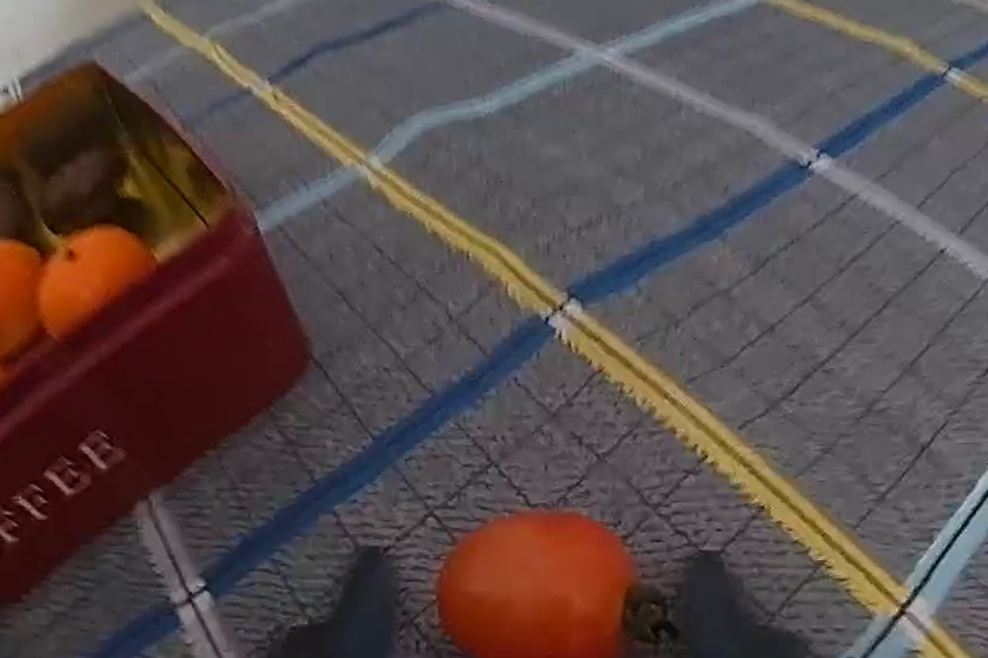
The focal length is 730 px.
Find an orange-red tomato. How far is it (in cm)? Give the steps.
Location: (535, 616)
Opposite edges: (467, 657), (622, 539)
Size in the image = sqrt((622 - 467)^2 + (657 - 539)^2) = 195 px
True size ≈ 3.2 cm
Distance from the camera = focal length * true size / size in the image = 730 * 3.2 / 195 = 12.0 cm
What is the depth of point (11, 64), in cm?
73.7
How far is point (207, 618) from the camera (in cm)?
13.8
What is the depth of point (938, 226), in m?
0.194
